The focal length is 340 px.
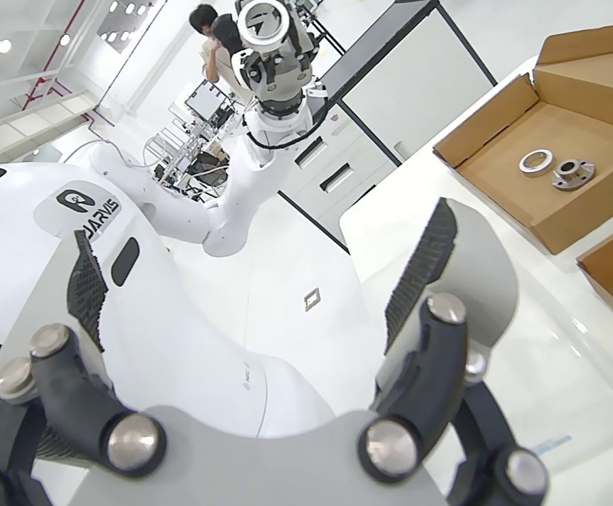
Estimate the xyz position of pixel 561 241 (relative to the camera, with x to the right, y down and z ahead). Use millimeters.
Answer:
(335, -15, 479)

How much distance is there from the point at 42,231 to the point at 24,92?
6142 millimetres

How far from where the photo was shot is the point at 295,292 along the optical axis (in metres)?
2.324

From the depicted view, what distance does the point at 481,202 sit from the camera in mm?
637

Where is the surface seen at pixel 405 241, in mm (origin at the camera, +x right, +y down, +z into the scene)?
(191, -22, 722)

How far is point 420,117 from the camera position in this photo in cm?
109.7

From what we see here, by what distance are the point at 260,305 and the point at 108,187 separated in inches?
87.58

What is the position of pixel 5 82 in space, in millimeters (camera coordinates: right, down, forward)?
(-4005, -2230, 3760)

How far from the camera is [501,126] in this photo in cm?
69.0

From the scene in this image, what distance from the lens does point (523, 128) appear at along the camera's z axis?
661mm

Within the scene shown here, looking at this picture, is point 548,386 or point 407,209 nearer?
point 548,386

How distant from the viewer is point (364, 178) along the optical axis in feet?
4.013

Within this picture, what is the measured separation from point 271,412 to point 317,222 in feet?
3.040

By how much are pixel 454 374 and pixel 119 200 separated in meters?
0.379

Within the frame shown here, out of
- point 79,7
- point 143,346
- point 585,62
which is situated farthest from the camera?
point 79,7

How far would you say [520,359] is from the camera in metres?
0.451

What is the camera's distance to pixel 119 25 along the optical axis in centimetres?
458.4

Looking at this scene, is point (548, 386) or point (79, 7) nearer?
point (548, 386)

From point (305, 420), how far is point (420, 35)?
100.6cm

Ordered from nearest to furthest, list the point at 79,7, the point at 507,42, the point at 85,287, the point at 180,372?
the point at 85,287
the point at 180,372
the point at 507,42
the point at 79,7

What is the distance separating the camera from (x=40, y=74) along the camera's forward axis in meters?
4.240

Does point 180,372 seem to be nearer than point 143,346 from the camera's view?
No

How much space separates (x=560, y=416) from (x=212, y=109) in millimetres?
4272
